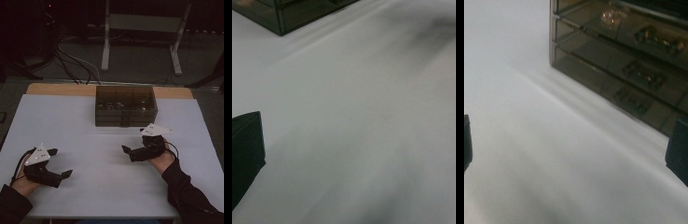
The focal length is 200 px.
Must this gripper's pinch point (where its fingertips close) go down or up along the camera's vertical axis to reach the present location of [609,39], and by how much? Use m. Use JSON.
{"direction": "up", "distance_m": 0.074}

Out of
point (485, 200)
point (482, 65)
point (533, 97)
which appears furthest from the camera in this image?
point (482, 65)

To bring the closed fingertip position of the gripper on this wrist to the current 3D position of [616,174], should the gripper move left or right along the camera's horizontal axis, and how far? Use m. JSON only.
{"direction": "right", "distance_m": 0.041}

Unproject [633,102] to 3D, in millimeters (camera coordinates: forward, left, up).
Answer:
(216, -57, 10)

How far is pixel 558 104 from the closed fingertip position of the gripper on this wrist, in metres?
0.12

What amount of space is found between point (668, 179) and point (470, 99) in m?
0.21

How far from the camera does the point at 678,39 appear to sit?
0.524 ft

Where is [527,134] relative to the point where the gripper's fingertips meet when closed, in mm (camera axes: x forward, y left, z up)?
(84, 42, -16)

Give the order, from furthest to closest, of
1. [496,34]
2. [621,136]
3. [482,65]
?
[496,34]
[482,65]
[621,136]

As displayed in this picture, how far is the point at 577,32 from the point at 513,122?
0.12 meters

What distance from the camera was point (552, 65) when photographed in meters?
0.27

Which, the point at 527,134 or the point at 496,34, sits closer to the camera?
the point at 527,134

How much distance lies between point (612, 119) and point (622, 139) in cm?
2.6

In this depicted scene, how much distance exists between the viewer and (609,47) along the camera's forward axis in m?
0.20

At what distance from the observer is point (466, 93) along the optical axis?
0.739ft

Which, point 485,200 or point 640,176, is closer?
point 485,200

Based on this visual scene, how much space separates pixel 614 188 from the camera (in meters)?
0.17

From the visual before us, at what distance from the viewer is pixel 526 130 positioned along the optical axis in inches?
7.85

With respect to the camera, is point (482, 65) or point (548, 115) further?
point (482, 65)

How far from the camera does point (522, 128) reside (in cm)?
20.1

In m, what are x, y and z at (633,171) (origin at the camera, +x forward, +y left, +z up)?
(0.185, -0.049, -0.052)

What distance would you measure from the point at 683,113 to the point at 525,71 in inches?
7.12

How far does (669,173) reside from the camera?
187 mm

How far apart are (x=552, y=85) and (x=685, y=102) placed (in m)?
0.14

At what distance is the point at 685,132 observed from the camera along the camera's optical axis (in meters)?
0.09

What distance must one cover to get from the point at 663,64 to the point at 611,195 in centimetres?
11.4

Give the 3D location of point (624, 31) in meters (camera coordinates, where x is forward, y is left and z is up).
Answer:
(0.181, -0.041, 0.069)
